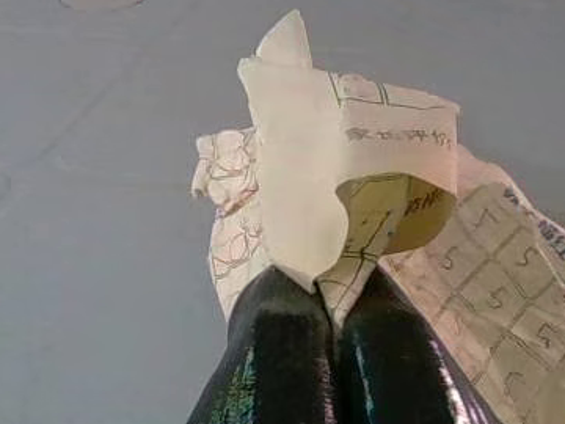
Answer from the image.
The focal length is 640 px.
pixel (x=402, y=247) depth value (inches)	3.6
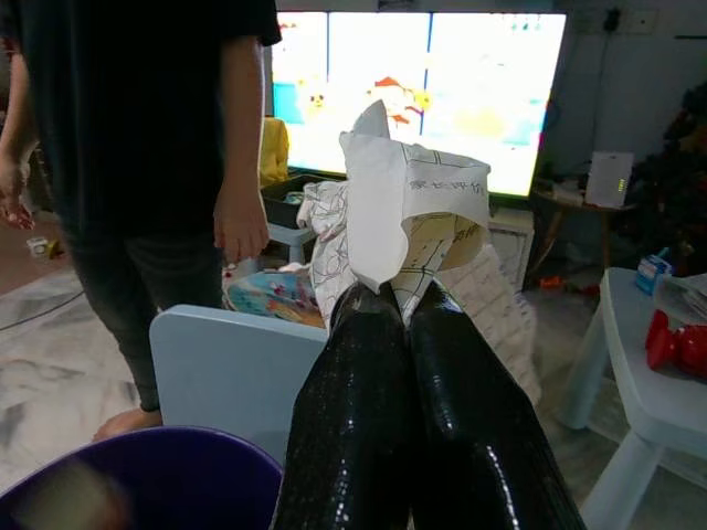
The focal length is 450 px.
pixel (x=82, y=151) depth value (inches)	26.3
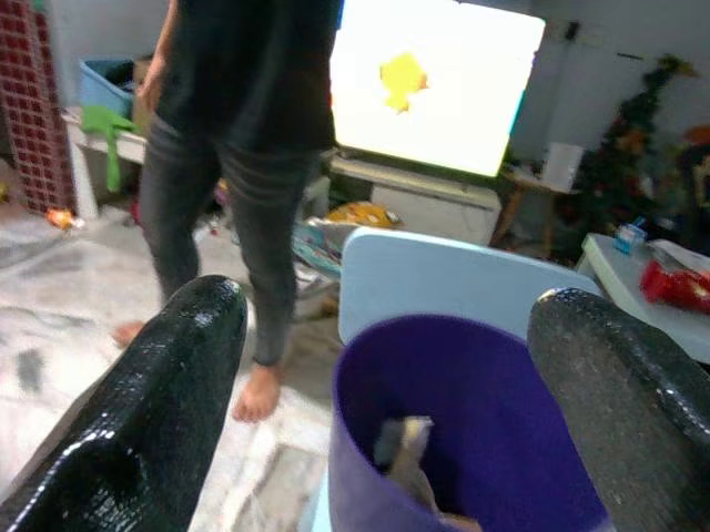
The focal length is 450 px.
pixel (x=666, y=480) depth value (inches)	2.4
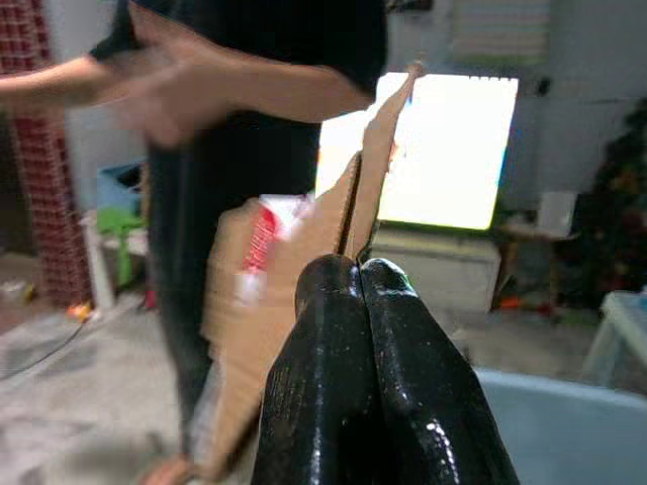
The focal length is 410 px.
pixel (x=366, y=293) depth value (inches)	3.2
